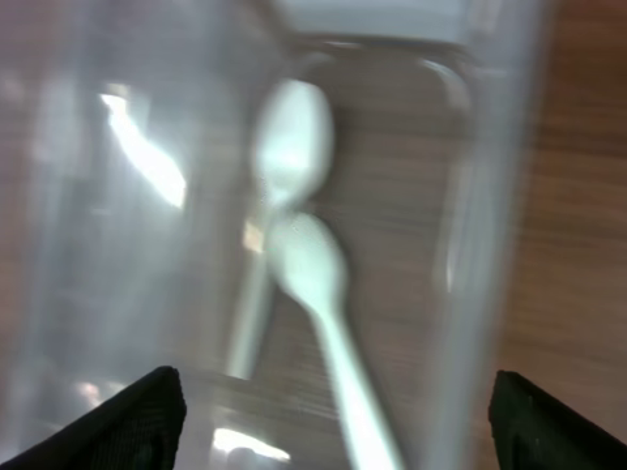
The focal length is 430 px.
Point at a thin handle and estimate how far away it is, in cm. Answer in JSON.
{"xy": [370, 439], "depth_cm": 22.8}
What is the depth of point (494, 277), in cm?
22.0
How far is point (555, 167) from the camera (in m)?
0.214
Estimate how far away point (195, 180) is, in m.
0.256
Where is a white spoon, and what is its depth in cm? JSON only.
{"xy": [306, 255], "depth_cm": 23.1}
